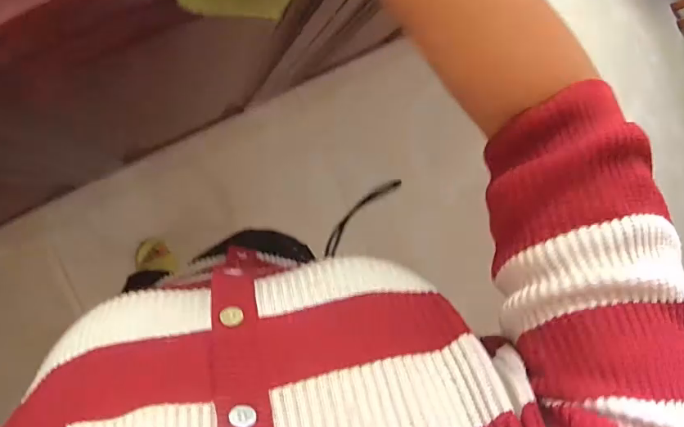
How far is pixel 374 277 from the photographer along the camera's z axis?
29.4 centimetres

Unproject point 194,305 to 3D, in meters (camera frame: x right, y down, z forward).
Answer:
(-0.083, 0.054, 0.279)

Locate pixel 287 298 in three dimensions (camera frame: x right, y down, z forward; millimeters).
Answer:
(-30, 49, 285)

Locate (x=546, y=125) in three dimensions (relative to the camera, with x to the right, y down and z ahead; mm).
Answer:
(104, -40, 234)

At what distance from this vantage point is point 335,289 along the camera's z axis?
0.948ft

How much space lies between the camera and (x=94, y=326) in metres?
0.27

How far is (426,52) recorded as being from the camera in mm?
261

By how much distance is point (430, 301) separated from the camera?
283 mm

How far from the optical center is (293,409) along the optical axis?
0.23 m

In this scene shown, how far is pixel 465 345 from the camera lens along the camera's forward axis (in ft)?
0.78

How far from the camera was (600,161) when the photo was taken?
21.7 centimetres

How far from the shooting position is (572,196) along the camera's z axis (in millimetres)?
222
